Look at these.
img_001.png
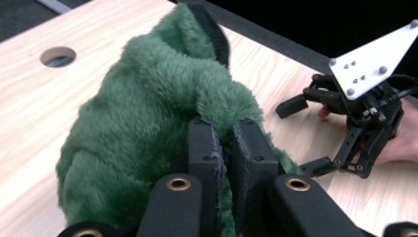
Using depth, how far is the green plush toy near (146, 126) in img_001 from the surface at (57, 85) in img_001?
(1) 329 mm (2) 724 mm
1
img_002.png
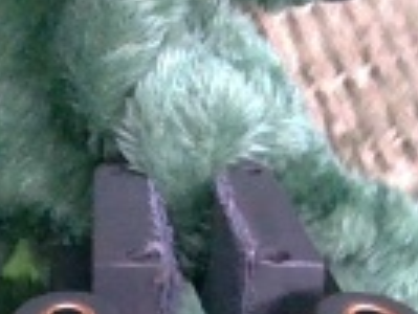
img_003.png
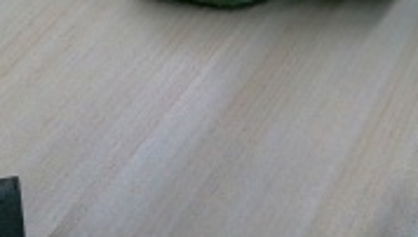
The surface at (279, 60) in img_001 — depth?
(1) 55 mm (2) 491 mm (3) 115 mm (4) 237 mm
2
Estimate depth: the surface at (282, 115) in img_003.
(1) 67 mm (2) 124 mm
2
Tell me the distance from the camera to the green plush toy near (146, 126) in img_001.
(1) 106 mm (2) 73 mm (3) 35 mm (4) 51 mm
1
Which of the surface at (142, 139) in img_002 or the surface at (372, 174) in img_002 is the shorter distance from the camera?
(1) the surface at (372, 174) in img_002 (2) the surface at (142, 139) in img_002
2
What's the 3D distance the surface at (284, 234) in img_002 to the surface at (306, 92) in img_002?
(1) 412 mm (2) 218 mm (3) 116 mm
3
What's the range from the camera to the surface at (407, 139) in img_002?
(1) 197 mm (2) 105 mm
1
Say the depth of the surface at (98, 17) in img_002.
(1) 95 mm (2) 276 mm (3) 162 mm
1
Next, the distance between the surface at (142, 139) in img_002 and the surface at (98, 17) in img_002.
19 mm
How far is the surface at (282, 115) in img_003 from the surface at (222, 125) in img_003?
15 mm
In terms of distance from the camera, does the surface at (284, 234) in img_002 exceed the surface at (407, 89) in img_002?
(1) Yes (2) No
2
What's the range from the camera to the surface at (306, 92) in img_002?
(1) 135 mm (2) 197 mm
2
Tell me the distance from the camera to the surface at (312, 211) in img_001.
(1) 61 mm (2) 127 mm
1
